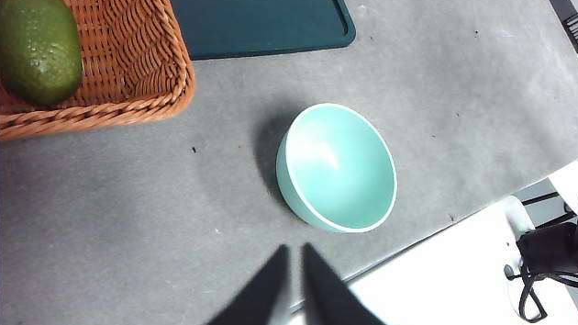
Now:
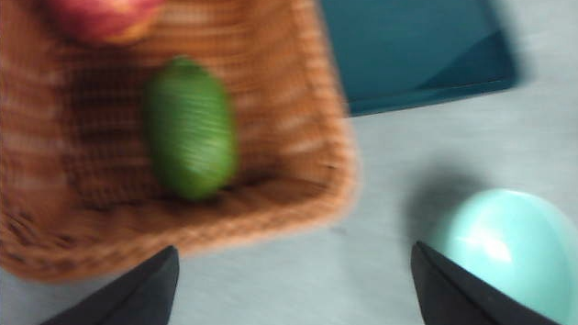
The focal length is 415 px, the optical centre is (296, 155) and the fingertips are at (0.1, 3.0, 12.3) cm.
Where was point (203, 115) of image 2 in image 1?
[48, 23]
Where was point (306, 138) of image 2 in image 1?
[150, 57]
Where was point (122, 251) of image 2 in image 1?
out of view
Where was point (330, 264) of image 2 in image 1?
[186, 176]
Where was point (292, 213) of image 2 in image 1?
[140, 106]
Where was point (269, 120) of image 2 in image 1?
[118, 51]
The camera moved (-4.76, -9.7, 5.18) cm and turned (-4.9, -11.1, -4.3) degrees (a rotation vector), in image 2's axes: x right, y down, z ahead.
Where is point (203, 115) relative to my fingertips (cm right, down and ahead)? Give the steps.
In image 1: (48, 23)
Lens distortion: small
Corrected for the turn = (48, 23) rotated by (4.9, 11.1, 4.3) degrees = (152, -18)
Disparity in y = -18 − 115 = -133 px
Pixels from centre = -18 − 155 = -173 px
Depth = (focal length × move down − pixels from centre × move ahead) / disparity = (415 × (-9.7) − (-173) × 5.18) / (-133) = (-4025.5 − (-896.14)) / (-133) = -3129.36 / (-133) = 23.5 cm
Right of the camera = (x − centre x) × depth / focal length = (203 − 296) × 23.5 / 415 = -5.3 cm
Down from the camera = (y − centre y) × depth / focal length = (115 − 155) × 23.5 / 415 = -2.3 cm
From the fingertips = (right, down, depth) − fingertips = (-5.3, -2.3, 23.5) − (0.1, 3.0, 12.3) = (-5.4, -5.3, 11.2) cm
Between the fingers? no
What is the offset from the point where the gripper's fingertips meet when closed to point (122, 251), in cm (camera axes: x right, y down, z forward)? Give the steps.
In image 1: out of view, so can't triangulate
Depth ≈ 20.8 cm
Right of the camera = (x − centre x) × depth / focal length = (122 − 296) × 20.8 / 415 = -8.7 cm
Down from the camera = (y − centre y) × depth / focal length = (251 − 155) × 20.8 / 415 = 4.8 cm
From the fingertips = (right, down, depth) − fingertips = (-8.7, 4.8, 20.8) − (0.1, 3.0, 12.3) = (-8.8, 1.8, 8.5) cm
Between the fingers? no
